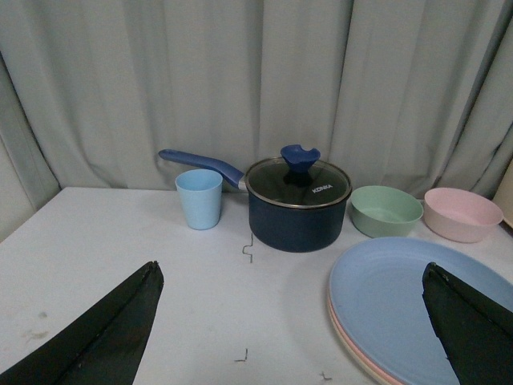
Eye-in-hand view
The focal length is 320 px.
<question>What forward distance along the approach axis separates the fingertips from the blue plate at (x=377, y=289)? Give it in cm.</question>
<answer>22.6</answer>
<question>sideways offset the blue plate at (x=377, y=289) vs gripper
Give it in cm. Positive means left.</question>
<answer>-15.1</answer>
